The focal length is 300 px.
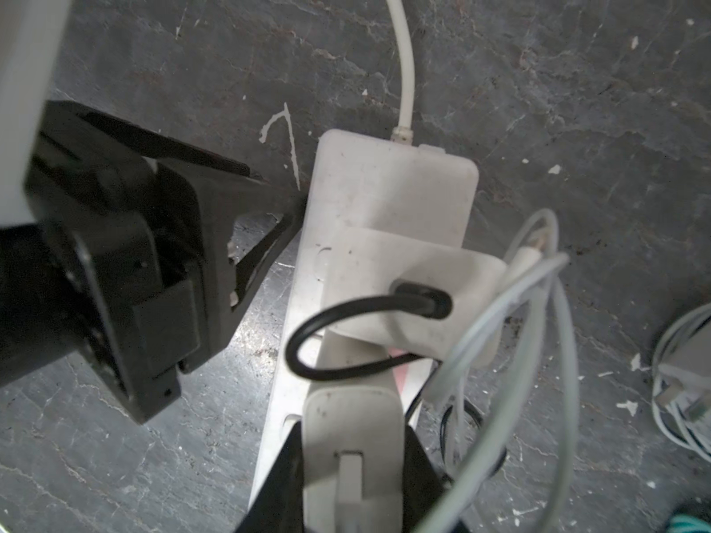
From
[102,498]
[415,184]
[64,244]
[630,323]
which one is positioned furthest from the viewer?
[102,498]

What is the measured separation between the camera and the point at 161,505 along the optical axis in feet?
0.665

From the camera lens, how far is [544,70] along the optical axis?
15.9 centimetres

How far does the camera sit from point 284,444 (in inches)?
3.34

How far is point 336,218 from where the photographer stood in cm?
14.9

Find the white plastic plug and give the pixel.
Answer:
(353, 465)

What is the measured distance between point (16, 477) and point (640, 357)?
1.362 feet

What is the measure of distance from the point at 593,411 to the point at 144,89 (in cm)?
32.0

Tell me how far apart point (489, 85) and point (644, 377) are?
0.177 m

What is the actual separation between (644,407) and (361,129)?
0.722 ft

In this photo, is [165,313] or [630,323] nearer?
[165,313]

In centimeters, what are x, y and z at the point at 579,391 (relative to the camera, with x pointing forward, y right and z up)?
(17.2, 13.0, -6.8)

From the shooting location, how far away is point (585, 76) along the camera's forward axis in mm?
158

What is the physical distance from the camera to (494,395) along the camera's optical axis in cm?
17.6

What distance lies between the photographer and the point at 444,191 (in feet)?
0.467

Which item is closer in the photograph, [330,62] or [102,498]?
[330,62]

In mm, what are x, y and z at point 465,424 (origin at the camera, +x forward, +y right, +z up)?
(177, 65, -88)

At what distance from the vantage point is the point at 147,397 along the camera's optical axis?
0.087 metres
